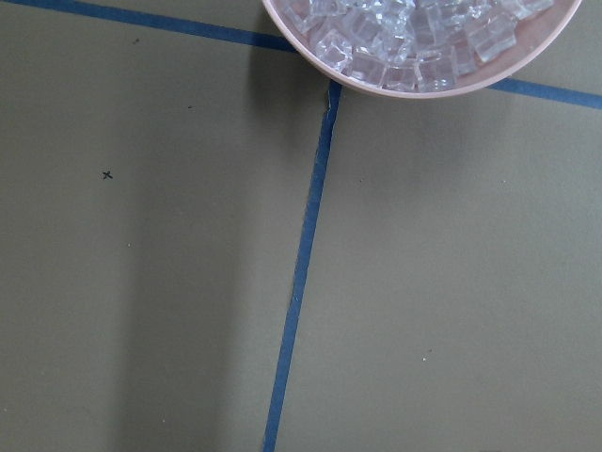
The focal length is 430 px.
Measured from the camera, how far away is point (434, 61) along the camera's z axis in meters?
0.286

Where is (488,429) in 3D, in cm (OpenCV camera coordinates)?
(15.6, 17.1, 36.2)

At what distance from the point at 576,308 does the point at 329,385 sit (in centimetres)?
21.1

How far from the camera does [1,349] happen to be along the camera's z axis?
1.181 feet

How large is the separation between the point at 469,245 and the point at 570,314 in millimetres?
101

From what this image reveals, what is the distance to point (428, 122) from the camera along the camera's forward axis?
1.127ft

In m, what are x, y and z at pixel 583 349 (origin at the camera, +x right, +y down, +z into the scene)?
(0.232, 0.103, 0.357)

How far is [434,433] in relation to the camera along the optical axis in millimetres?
363

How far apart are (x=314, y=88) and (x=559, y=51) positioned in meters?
0.193

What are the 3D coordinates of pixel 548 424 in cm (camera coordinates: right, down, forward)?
(20.6, 16.7, 36.1)

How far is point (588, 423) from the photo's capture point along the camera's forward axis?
0.361 m

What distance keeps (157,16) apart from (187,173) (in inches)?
4.88

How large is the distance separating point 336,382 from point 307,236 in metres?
0.124

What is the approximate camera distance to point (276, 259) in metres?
0.353

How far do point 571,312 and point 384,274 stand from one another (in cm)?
15.7

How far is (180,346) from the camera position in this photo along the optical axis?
359 millimetres

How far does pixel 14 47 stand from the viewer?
1.121ft

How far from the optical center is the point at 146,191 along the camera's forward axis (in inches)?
13.76
